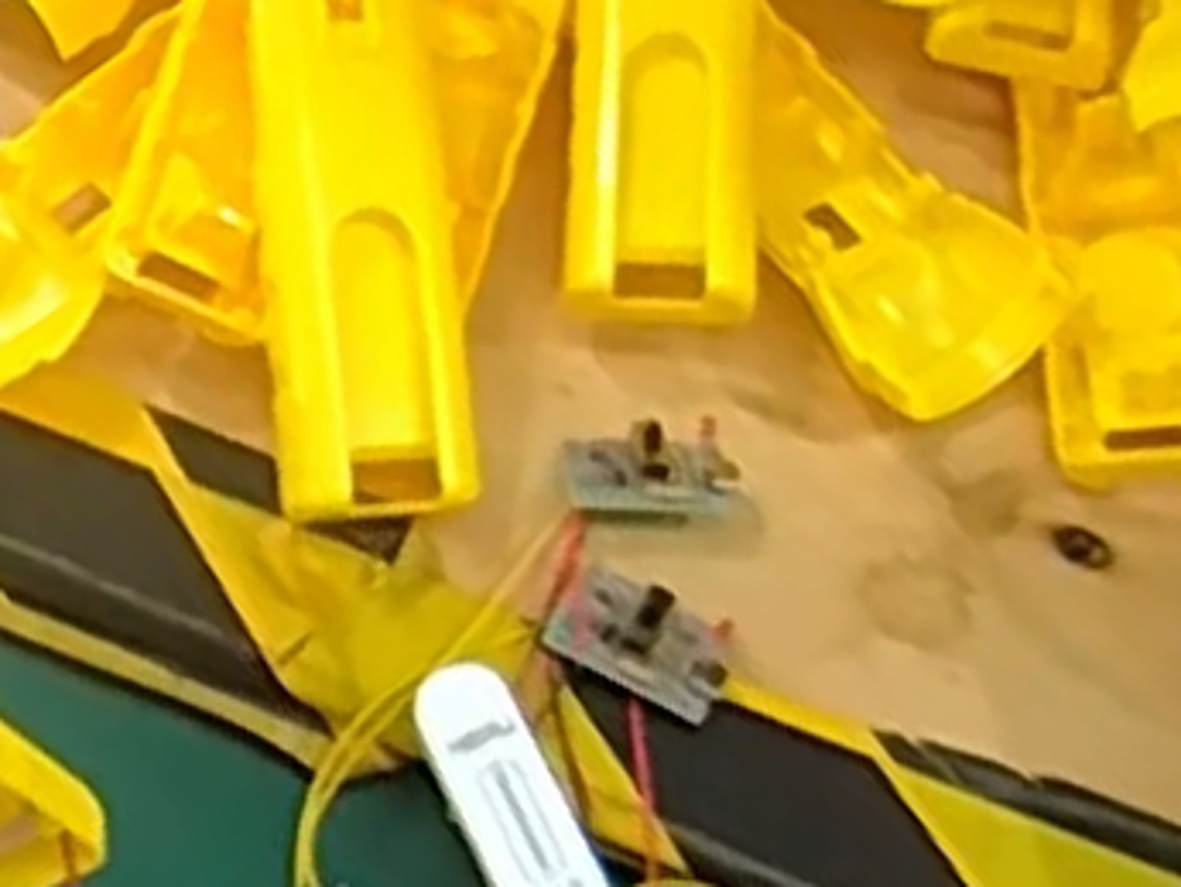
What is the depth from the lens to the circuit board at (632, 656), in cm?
46.0
